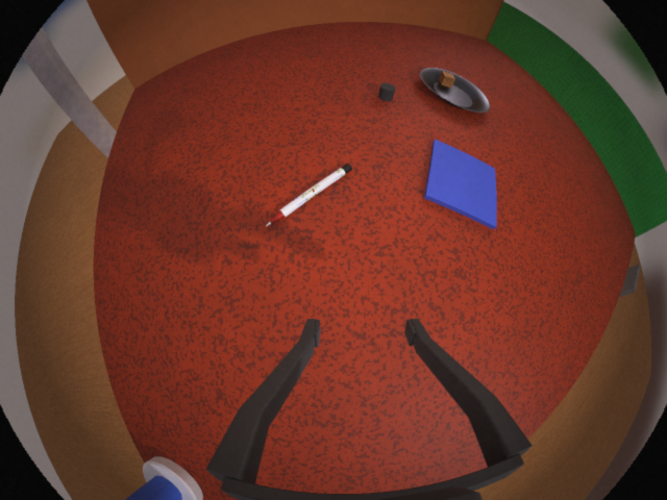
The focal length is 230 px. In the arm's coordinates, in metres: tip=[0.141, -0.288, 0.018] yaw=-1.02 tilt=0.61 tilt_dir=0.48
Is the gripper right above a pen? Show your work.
Pen: pixel (311, 193)
Going straight down, the gripper lands at: (351, 325)
Offset right in the picture ≈ -0.047 m
Offset up in the picture ≈ 0.140 m
Picture right, in the arm's axes = (cos(yaw), sin(yaw)) = (cos(-1.02), sin(-1.02)) = (0.523, -0.852)
Picture up, in the arm's axes = (-sin(yaw), cos(yaw)) = (0.852, 0.523)
Move = offset right × picture right + offset up × picture up = -0.047 × (0.523, -0.852) + 0.140 × (0.852, 0.523) = (0.095, 0.113) m
Goal = tip + move = (0.141, -0.288) + (0.095, 0.113) = (0.236, -0.175) m
Distance to move = √(0.095² + 0.113²) = 0.148 m
Lined up (within 0.02 m)? 0.148 ≥ 0.02, so no
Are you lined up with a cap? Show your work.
Cap: pixel (387, 92)
Going straight down, the gripper lands at: (351, 325)
Offset right in the picture ≈ 0.062 m
Offset up in the picture ≈ 0.344 m
Picture right, in the arm's axes = (cos(yaw), sin(yaw)) = (cos(-1.02), sin(-1.02)) = (0.523, -0.852)
Picture up, in the arm's axes = (-sin(yaw), cos(yaw)) = (0.852, 0.523)
Move = offset right × picture right + offset up × picture up = 0.062 × (0.523, -0.852) + 0.344 × (0.852, 0.523) = (0.326, 0.127) m
Goal = tip + move = (0.141, -0.288) + (0.326, 0.127) = (0.467, -0.161) m
Distance to move = √(0.326² + 0.127²) = 0.350 m
Lined up (within 0.02 m)? 0.350 ≥ 0.02, so no
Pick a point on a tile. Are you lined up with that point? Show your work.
Tile: pixel (462, 183)
Going straight down, the gripper lands at: (351, 325)
Offset right in the picture ≈ 0.151 m
Offset up in the picture ≈ 0.174 m
Picture right, in the arm's axes = (cos(yaw), sin(yaw)) = (cos(-1.02), sin(-1.02)) = (0.523, -0.852)
Picture up, in the arm's axes = (-sin(yaw), cos(yaw)) = (0.852, 0.523)
Move = offset right × picture right + offset up × picture up = 0.151 × (0.523, -0.852) + 0.174 × (0.852, 0.523) = (0.227, -0.038) m
Goal = tip + move = (0.141, -0.288) + (0.227, -0.038) = (0.368, -0.326) m
Distance to move = √(0.227² + (-0.038)²) = 0.230 m
Lined up (within 0.02 m)? 0.230 ≥ 0.02, so no
